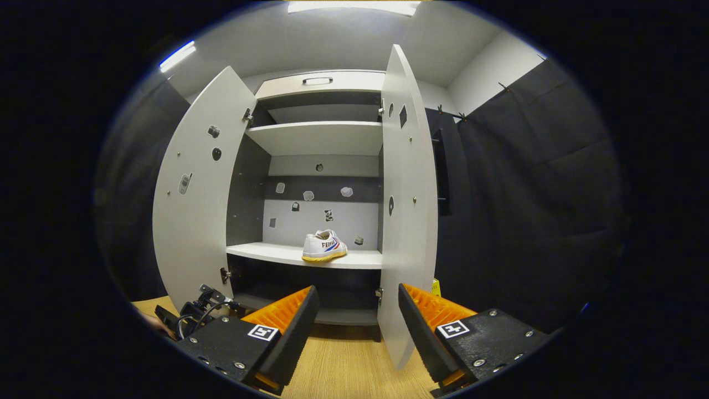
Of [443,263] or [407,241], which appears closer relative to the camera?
[407,241]

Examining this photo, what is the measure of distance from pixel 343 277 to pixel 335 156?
59.0 cm

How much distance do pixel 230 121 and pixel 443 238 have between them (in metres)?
1.10

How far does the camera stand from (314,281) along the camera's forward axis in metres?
0.66

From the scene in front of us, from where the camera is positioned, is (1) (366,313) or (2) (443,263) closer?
(1) (366,313)

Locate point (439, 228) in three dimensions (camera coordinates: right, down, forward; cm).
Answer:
(44.9, 15.0, 86.6)

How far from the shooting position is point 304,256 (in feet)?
1.36

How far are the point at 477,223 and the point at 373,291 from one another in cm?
71.7

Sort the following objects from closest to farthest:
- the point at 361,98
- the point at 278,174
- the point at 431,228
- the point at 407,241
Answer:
1. the point at 431,228
2. the point at 407,241
3. the point at 361,98
4. the point at 278,174

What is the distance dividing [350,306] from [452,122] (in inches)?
54.99

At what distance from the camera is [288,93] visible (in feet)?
1.66

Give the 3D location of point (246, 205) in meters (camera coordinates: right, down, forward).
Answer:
(-0.408, 0.006, 0.574)

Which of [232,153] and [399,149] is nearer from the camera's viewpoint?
[399,149]

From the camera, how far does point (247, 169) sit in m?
0.56

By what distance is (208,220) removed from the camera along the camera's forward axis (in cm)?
35.9

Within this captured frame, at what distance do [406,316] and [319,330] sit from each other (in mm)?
556

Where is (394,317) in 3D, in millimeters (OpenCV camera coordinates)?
(70, 233, 255)

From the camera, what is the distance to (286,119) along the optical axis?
2.267ft

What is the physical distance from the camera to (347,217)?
28.72 inches

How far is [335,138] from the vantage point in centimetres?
61.1

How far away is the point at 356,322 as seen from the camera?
1.244 feet

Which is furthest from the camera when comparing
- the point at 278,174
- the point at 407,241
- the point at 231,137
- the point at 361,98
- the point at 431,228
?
the point at 278,174

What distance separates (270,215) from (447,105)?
7.380ft
